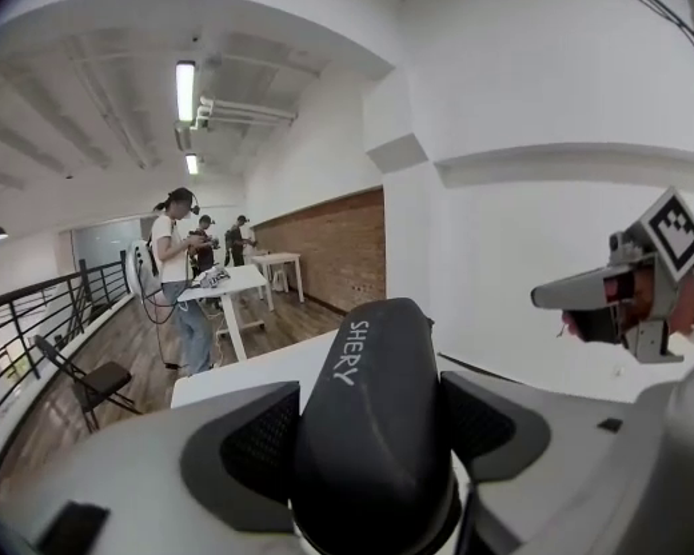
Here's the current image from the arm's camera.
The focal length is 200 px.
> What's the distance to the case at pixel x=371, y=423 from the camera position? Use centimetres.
About 7.2 cm
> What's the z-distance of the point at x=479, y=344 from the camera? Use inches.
About 43.4 in
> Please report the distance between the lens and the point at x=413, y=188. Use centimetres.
About 113.6 cm
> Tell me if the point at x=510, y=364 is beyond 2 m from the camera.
No
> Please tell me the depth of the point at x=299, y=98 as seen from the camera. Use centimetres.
About 200.2 cm
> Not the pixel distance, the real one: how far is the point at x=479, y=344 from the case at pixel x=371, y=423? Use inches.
About 54.3 in
